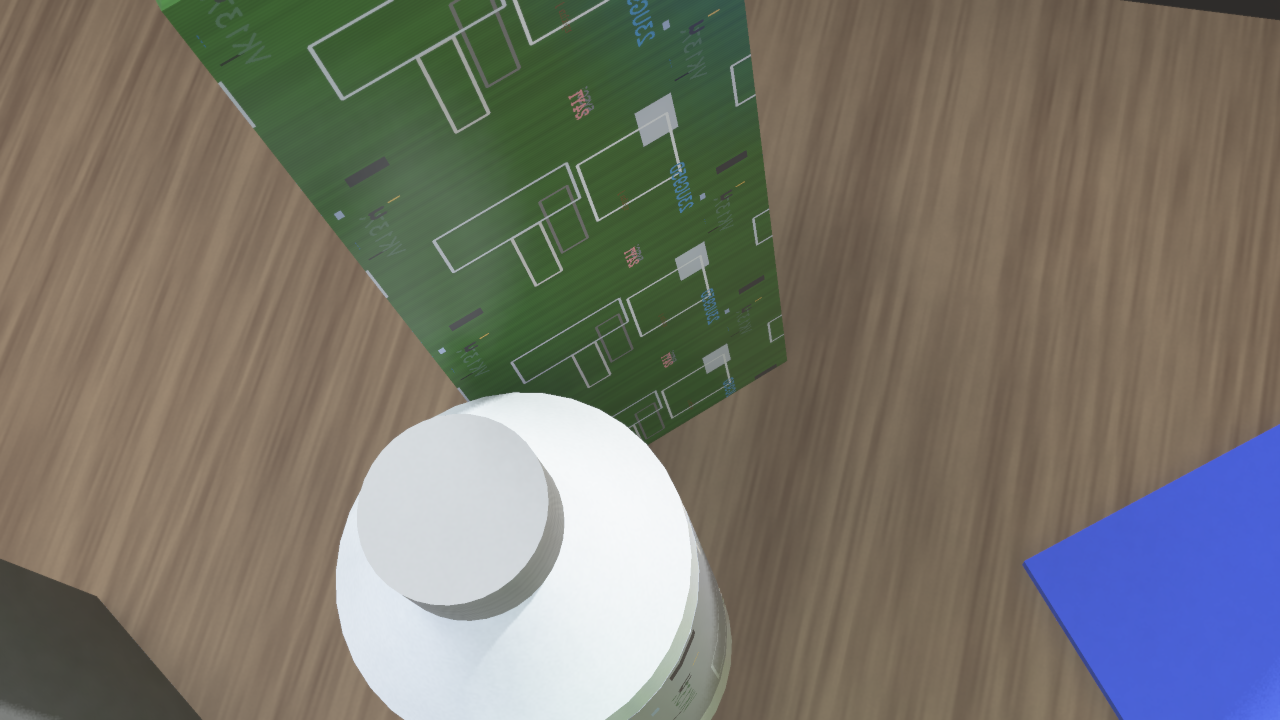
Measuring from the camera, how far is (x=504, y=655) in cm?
22.8

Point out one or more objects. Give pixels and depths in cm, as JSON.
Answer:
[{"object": "bottle", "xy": [529, 572], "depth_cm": 21.3}]

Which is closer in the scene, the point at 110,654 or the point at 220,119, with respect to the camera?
the point at 110,654

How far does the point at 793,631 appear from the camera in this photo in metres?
0.33

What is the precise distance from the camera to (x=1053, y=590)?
0.32m

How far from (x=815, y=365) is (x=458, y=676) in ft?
0.50

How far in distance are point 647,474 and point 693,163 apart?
5.5cm

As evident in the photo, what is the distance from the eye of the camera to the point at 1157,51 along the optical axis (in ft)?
1.22

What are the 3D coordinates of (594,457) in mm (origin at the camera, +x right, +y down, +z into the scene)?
(-8, 17, 243)

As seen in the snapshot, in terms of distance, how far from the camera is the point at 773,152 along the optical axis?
376 millimetres

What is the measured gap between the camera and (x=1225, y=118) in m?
0.36

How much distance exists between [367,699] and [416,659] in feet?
0.37

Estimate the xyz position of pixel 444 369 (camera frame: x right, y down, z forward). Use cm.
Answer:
(-3.6, 0.2, 25.9)

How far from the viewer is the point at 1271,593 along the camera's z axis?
316 mm

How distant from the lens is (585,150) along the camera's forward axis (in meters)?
0.22

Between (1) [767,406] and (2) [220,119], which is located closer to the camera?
(1) [767,406]

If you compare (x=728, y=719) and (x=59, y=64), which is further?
(x=59, y=64)
